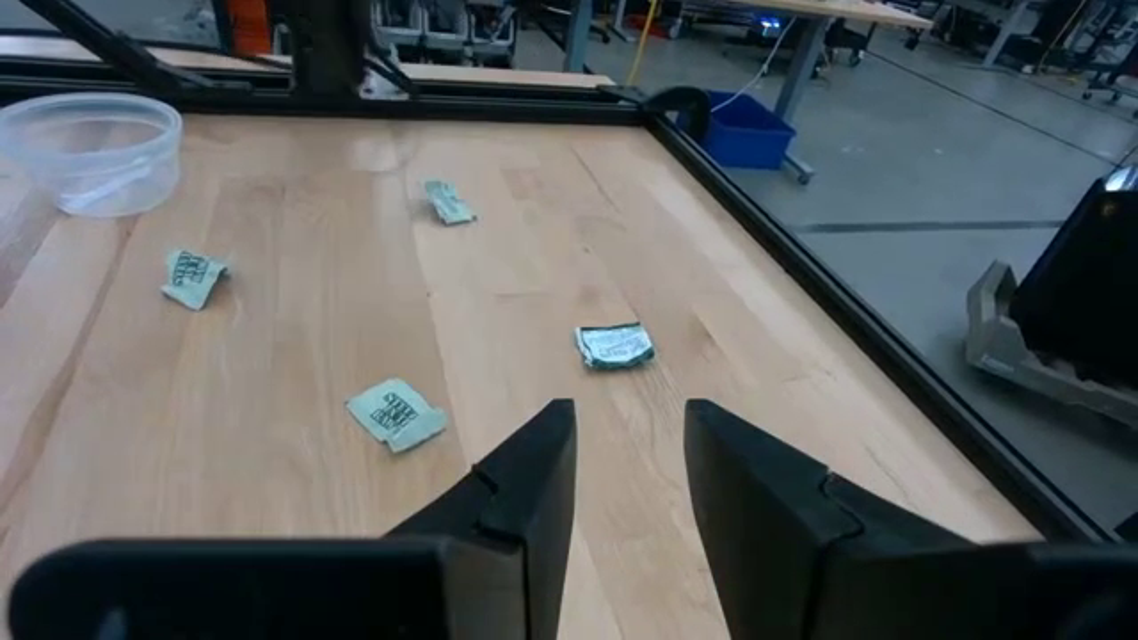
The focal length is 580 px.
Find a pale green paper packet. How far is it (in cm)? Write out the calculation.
Location: (393, 411)
Endpoints: (378, 437), (414, 391)
Size in the image = sqrt((414 - 378)^2 + (437 - 391)^2) = 58 px
Real size ≈ 3.2 cm
Distance from the camera = focal length * real size / size in the image = 580 * 3.2 / 58 = 32.0 cm
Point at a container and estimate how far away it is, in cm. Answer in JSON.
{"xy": [57, 130], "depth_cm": 40.8}
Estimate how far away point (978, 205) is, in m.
2.76
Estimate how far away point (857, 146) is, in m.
3.10
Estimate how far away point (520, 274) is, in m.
0.42
